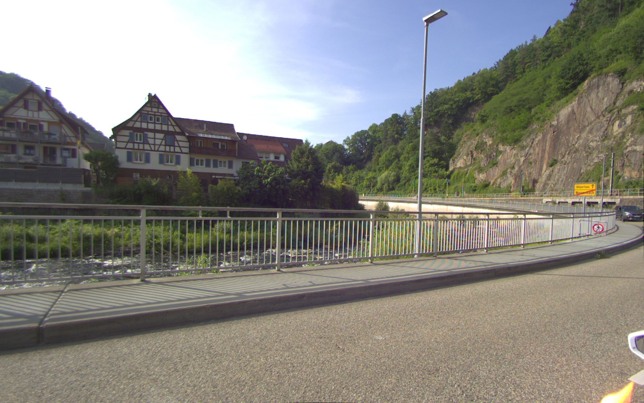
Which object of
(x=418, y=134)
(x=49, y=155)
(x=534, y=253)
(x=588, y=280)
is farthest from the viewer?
(x=49, y=155)

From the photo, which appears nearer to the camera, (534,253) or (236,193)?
(534,253)

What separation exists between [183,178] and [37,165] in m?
15.4

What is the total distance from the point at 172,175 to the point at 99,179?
866 centimetres

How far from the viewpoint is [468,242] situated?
1006cm

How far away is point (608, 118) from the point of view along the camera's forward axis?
73.1 meters

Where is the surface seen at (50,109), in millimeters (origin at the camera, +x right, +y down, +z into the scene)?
(-35128, -11579, 42269)

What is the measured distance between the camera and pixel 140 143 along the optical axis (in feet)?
146

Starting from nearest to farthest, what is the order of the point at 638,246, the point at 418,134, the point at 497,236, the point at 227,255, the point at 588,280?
the point at 227,255, the point at 588,280, the point at 418,134, the point at 497,236, the point at 638,246

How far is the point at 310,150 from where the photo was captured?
170ft

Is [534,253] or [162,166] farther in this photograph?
[162,166]

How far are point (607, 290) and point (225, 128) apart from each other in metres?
51.4

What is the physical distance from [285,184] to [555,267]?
3936 cm

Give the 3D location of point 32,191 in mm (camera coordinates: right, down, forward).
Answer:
(-32548, -1365, 36838)

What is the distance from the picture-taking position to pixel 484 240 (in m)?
10.6

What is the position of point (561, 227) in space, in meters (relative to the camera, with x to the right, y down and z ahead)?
(10.47, 0.99, 14.55)

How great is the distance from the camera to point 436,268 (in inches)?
283

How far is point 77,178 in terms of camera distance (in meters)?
38.6

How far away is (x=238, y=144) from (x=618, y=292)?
171ft

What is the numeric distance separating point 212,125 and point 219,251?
160ft

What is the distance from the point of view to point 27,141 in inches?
1629

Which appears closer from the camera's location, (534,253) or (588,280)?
(588,280)

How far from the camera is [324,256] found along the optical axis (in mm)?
7189
